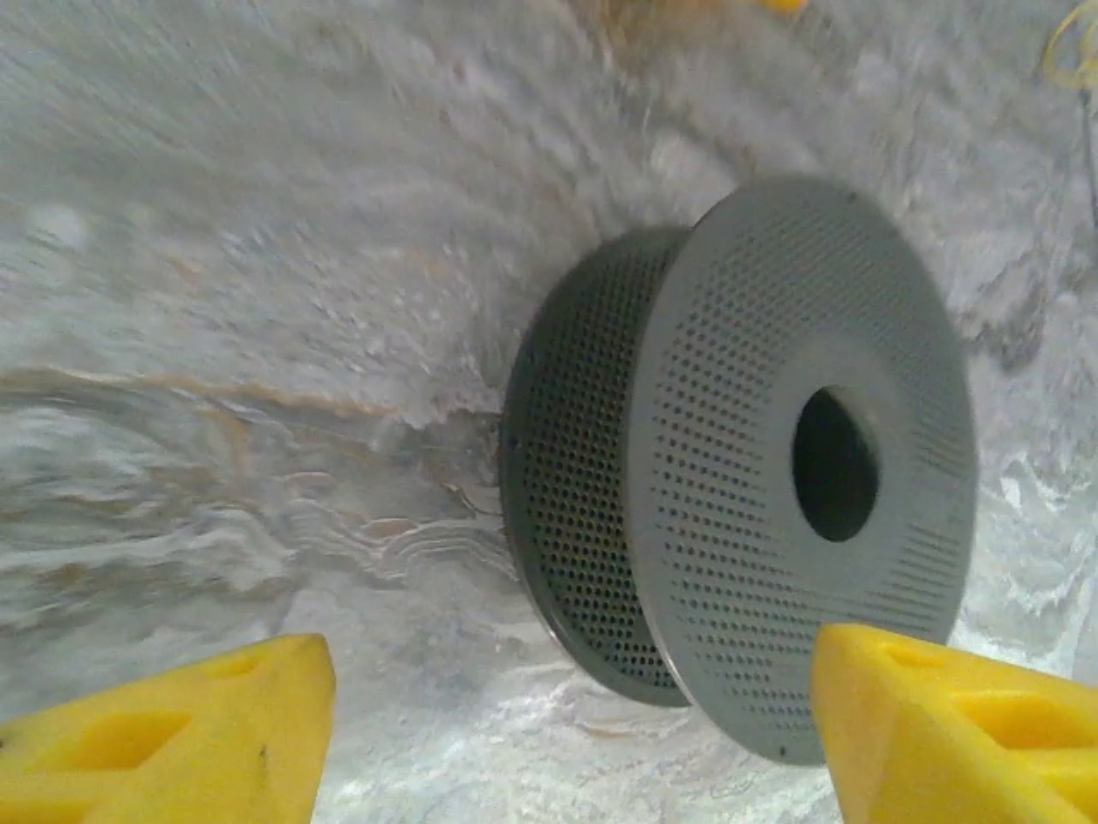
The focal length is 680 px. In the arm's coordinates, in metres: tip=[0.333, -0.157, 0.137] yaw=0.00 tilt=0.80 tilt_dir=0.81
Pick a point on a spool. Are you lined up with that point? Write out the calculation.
Spool: at (721, 498)
Going straight down, the gripper lands at: (319, 571)
Error right in the image ≈ 0.094 m
Error up in the image ≈ 0.021 m
Image right, in the arm's axes = (cos(yaw), sin(yaw)) = (cos(0.00), sin(0.00)) = (1.000, 0.000)
Image up, in the arm's axes = (-sin(yaw), cos(yaw)) = (0.000, 1.000)
Move = error right × image right + error up × image up = 0.094 × (1.000, 0.000) + 0.021 × (0.000, 1.000) = (0.094, 0.021) m
Goal = tip + move = (0.333, -0.157) + (0.094, 0.021) = (0.427, -0.136) m
Distance to move = √(0.094² + 0.021²) = 0.096 m
Lined up (within 0.02 m)? 0.096 ≥ 0.02, so no
